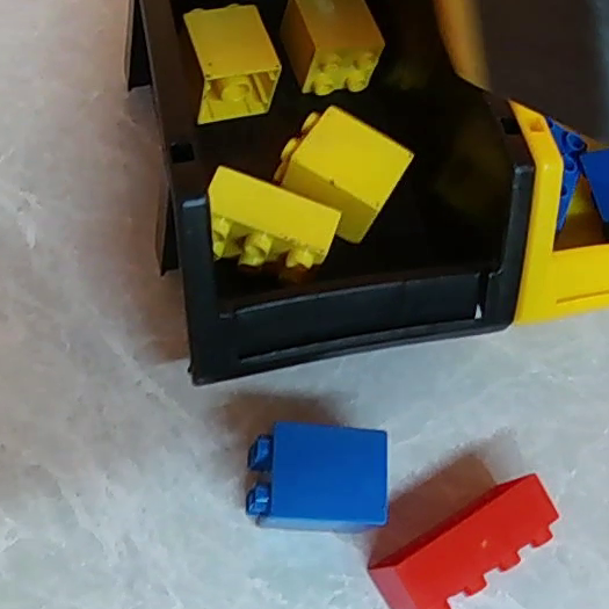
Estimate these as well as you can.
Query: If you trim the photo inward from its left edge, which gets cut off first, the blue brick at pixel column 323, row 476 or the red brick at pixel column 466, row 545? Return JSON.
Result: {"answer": "the blue brick"}
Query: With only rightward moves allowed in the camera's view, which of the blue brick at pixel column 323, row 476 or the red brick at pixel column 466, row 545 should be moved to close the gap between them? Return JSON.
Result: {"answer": "the blue brick"}
